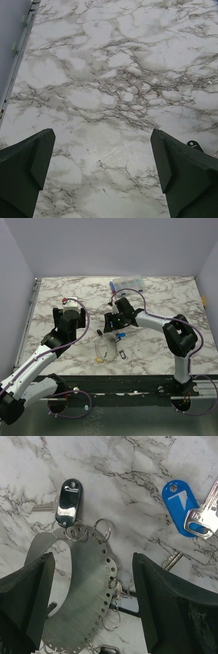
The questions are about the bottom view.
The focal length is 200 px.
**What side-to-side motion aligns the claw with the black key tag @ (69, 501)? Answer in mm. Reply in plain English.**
Roughly 25mm to the left for the black key tag @ (69, 501).

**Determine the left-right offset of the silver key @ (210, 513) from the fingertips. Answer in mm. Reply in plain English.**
91mm to the right, approximately.

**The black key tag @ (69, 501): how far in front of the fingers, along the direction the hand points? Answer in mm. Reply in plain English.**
Still 70mm.

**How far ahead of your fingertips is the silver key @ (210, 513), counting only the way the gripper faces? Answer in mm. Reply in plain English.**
29mm more.

